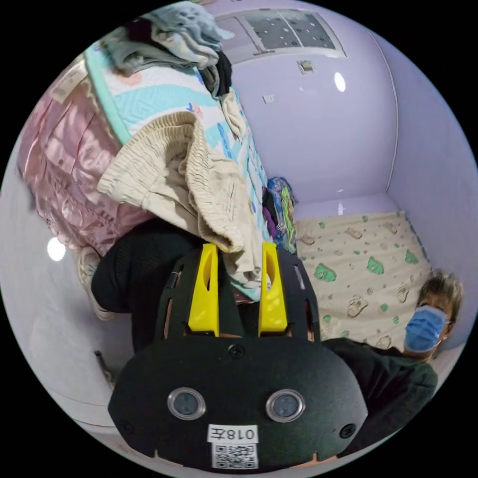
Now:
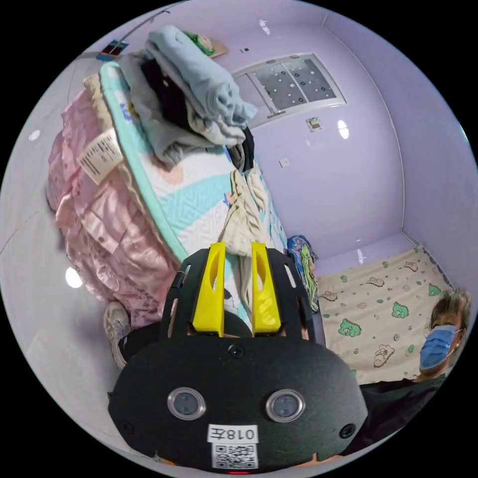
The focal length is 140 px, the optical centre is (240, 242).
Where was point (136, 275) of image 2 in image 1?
[93, 191]
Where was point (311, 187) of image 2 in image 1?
[296, 128]
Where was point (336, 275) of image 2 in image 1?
[315, 220]
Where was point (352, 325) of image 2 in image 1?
[328, 270]
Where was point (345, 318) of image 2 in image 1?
[321, 263]
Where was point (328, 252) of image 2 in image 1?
[309, 197]
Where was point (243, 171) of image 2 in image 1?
[217, 95]
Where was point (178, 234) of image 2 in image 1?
[129, 127]
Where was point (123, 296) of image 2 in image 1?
[88, 230]
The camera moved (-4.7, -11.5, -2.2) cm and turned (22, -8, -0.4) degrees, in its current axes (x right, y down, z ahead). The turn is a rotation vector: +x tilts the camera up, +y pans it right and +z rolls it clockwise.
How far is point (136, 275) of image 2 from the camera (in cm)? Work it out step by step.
Match in image 1: (93, 191)
Lens distortion: too large to triangulate
Depth: about 29.6 cm
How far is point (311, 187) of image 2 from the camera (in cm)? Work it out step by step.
Match in image 1: (296, 128)
Lens distortion: too large to triangulate
Depth: about 191.5 cm
